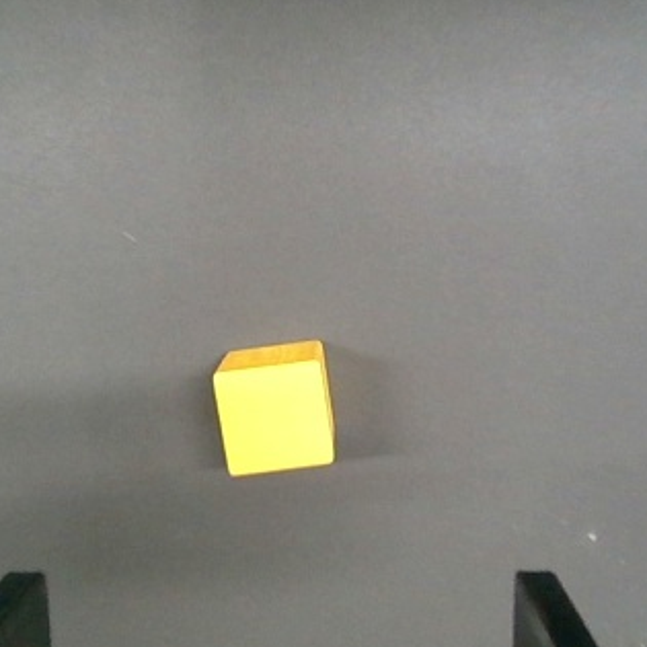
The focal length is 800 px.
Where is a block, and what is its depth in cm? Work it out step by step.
Position in the image: (274, 389)
Edge pixels: (218, 416), (330, 400)
Span in the image = sqrt((330 - 218)^2 + (416 - 400)^2) = 113 px
Physical span ≈ 5.2 cm
Depth = focal length * physical span / span in the image = 800 * 5.2 / 113 = 36.8 cm
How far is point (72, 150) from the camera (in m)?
0.397
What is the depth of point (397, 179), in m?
0.397
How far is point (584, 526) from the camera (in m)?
0.426
